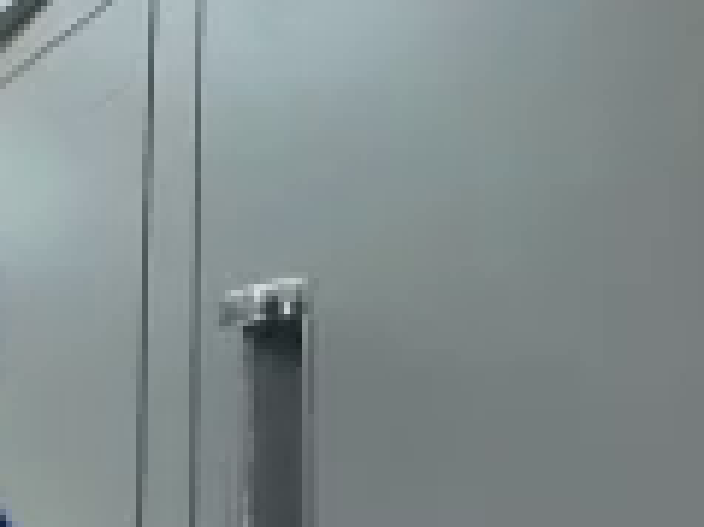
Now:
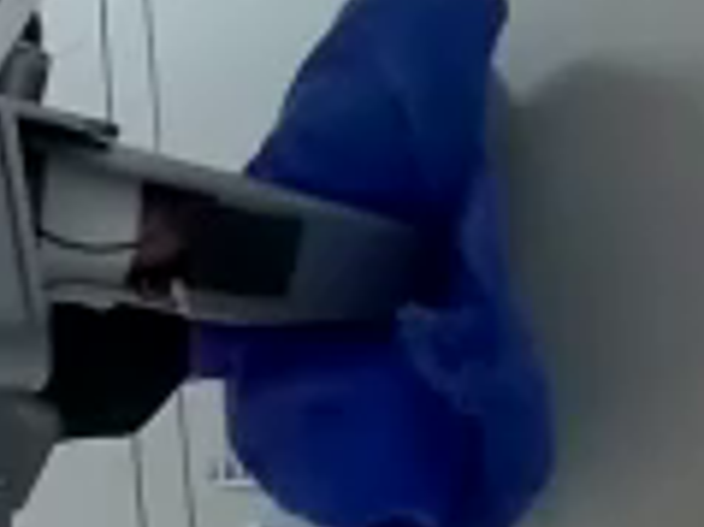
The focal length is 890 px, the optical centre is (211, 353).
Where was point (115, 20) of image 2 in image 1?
[163, 66]
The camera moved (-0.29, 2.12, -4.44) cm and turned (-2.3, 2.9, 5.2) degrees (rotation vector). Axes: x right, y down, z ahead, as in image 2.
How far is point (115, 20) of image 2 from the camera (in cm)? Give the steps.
In image 1: (163, 66)
Lens distortion: too large to triangulate
Depth ~ 37.7 cm
